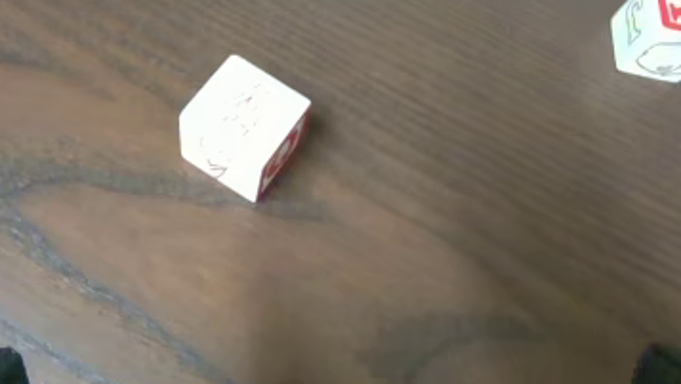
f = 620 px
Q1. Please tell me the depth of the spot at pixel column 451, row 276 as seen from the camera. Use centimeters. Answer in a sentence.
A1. The depth of the spot at pixel column 451, row 276 is 21.1 cm.

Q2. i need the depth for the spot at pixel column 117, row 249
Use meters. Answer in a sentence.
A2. Looking through the camera, the spot at pixel column 117, row 249 is about 0.192 m away.

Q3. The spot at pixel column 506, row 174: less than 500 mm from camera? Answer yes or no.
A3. yes

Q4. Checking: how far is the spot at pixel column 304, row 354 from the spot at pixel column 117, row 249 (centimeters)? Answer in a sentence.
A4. The real-world distance between the spot at pixel column 304, row 354 and the spot at pixel column 117, row 249 is approximately 6.7 cm.

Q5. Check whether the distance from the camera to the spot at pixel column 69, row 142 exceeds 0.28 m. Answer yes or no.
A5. no

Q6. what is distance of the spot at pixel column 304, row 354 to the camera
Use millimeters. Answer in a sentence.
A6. The camera sees the spot at pixel column 304, row 354 at a depth of 192 mm.

